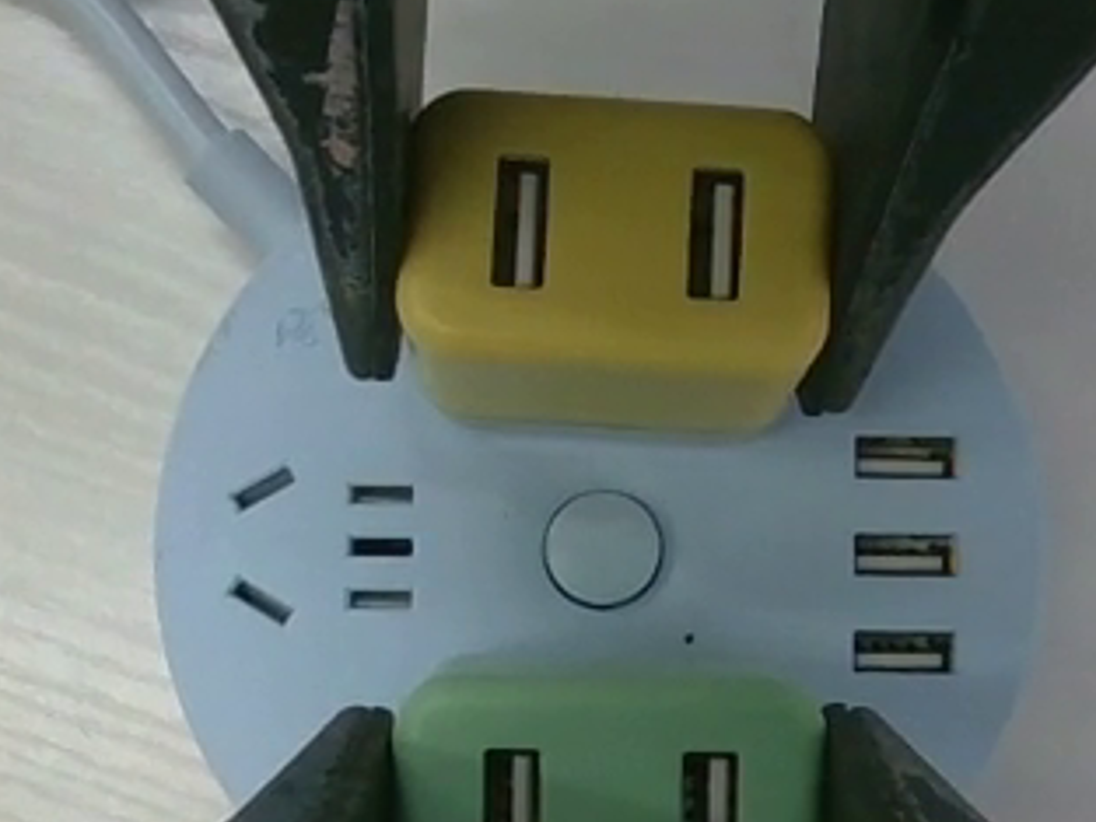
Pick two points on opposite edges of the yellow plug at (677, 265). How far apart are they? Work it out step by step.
True size ≈ 3.8 cm
Edges: (406, 253), (829, 273)
Size in the image = √((829 - 406)² + (273 - 253)²) = 423 px
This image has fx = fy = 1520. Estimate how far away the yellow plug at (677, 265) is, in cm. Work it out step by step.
Depth = focal length · true size / size in the image = 1520 · 3.8 / 423 = 13.7 cm
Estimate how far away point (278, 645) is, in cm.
17.7
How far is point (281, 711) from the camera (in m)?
0.177
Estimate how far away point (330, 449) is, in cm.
17.8
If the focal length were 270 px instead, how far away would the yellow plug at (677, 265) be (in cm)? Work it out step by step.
Depth = focal length · true size / size in the image = 270 · 3.8 / 423 = 2.4 cm
